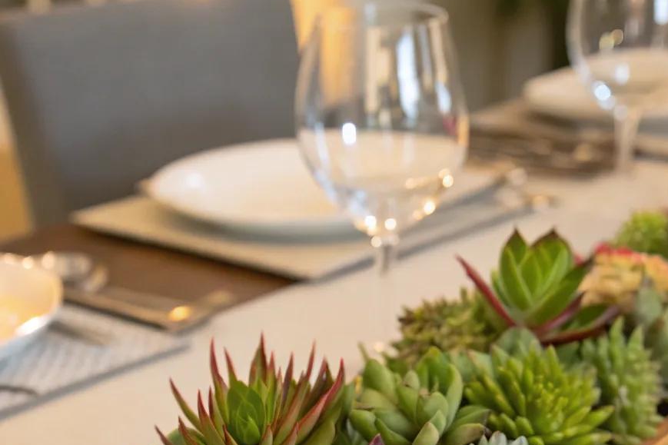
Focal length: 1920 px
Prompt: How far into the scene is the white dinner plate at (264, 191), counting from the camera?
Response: approx. 155.1 cm

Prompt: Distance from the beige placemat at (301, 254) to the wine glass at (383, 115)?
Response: approx. 21.0 cm

